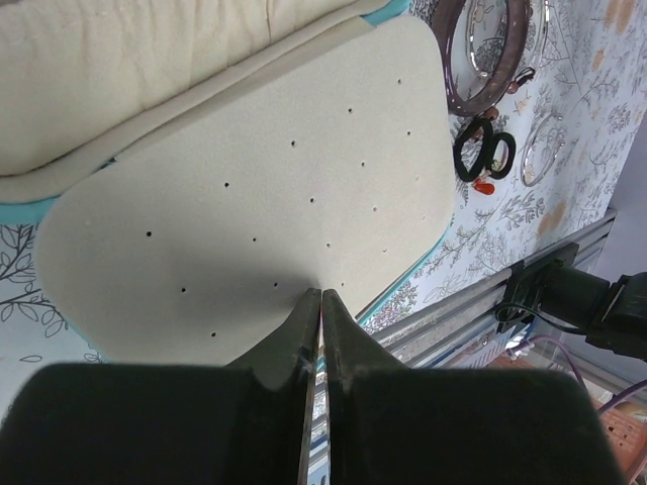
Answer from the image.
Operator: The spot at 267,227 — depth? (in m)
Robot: It's about 0.124m away.
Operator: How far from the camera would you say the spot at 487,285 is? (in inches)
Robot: The spot at 487,285 sits about 14.8in away.
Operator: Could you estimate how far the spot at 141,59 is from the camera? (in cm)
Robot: 9.5cm, roughly.
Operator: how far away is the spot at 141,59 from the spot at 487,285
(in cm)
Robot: It's about 35.5cm.
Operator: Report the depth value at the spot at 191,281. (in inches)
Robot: Roughly 4.4in.
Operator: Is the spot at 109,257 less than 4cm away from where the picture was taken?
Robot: Nope
